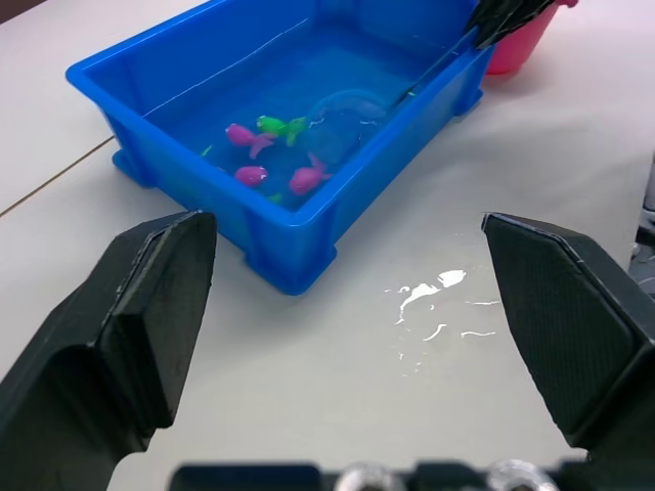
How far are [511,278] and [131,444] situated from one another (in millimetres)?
81

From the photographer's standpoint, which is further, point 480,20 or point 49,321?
point 480,20

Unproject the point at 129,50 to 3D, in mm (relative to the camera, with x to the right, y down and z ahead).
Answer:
(-131, -127, 270)

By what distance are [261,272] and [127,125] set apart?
115 mm

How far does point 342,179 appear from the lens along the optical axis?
0.211 metres

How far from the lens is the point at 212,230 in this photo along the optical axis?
0.320 feet

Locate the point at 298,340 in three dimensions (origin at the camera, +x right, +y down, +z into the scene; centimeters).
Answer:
(-1.6, 6.3, 24.8)

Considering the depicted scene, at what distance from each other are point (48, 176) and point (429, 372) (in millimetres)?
310

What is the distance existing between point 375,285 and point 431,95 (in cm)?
12.8

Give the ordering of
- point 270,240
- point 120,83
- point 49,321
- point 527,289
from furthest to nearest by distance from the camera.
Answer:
point 120,83
point 270,240
point 527,289
point 49,321

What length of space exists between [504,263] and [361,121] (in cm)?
26.8

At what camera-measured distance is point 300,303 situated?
261 mm

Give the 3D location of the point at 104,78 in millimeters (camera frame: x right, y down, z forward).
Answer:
(-146, -107, 267)

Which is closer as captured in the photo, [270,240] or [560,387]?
[560,387]

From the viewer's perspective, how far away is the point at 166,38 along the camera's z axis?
0.286 metres

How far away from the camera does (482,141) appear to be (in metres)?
0.355

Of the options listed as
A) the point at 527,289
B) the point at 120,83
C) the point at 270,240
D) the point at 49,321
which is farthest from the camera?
the point at 120,83

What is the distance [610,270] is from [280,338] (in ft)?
0.674

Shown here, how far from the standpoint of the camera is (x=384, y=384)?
236mm

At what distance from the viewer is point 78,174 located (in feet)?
1.010

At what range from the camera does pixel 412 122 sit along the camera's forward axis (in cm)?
24.5

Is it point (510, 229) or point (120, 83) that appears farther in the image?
point (120, 83)

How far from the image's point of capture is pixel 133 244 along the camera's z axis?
69mm
